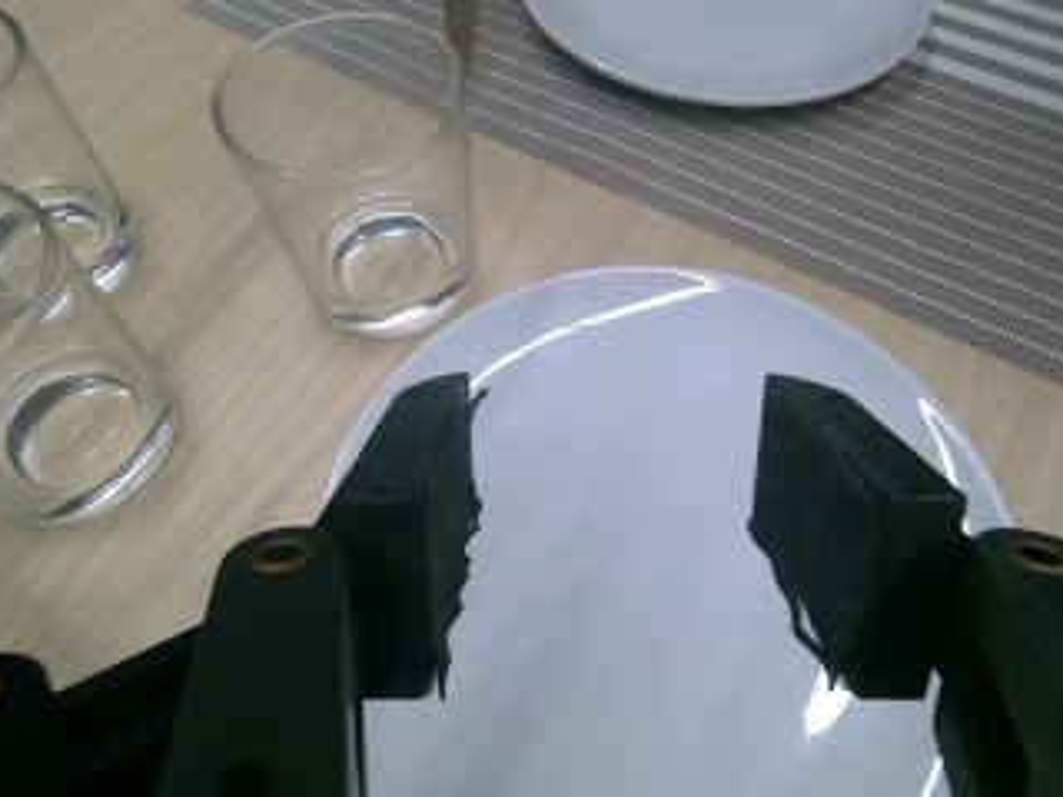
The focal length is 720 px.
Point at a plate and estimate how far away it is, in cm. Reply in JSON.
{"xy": [752, 54], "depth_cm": 34.1}
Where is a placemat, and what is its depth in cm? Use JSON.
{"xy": [955, 190], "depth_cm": 30.6}
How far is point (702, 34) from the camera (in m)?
0.35
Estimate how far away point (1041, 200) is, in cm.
30.3
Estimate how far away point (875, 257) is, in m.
0.29
